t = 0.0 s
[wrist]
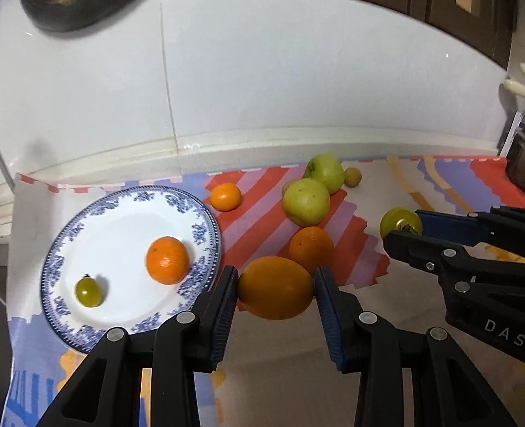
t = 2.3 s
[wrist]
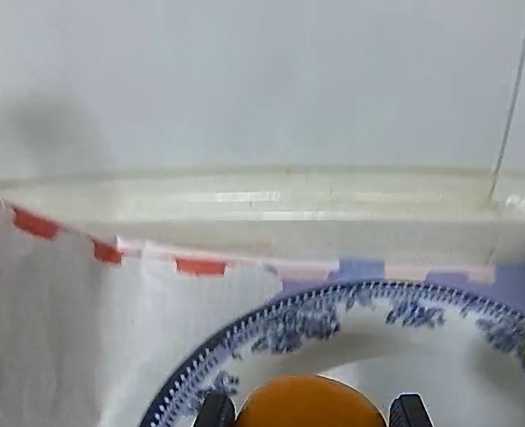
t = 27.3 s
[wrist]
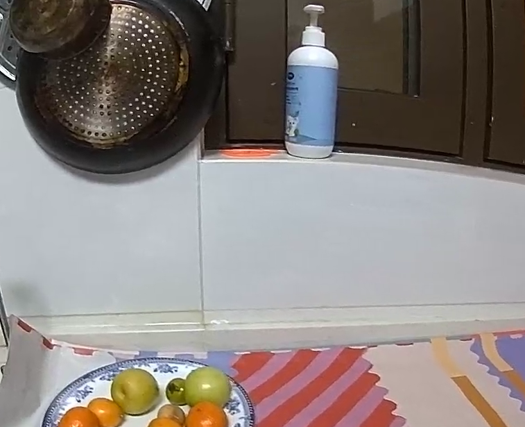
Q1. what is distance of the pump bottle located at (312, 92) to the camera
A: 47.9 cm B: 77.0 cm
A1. A

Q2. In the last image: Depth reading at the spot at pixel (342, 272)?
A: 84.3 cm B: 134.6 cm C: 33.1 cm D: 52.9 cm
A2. D

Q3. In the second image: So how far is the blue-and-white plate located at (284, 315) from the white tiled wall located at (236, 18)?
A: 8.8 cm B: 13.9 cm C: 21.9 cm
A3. B

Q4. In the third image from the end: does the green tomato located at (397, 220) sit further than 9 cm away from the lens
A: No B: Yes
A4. B

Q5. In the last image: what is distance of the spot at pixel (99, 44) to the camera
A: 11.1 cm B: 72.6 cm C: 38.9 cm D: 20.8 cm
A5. C

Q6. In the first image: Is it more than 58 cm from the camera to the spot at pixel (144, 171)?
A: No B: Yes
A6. A

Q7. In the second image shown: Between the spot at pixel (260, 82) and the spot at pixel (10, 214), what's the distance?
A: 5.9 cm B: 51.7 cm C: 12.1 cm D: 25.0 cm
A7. C

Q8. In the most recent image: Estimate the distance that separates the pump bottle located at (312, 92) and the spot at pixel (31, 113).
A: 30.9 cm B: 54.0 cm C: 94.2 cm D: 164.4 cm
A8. A

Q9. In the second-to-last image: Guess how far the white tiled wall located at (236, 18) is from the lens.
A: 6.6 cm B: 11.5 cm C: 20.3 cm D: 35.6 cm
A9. C

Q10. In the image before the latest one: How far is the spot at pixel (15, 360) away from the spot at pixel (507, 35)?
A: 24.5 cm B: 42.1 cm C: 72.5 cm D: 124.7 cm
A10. A

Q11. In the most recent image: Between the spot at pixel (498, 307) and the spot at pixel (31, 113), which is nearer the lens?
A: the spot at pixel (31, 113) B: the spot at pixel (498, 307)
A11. A

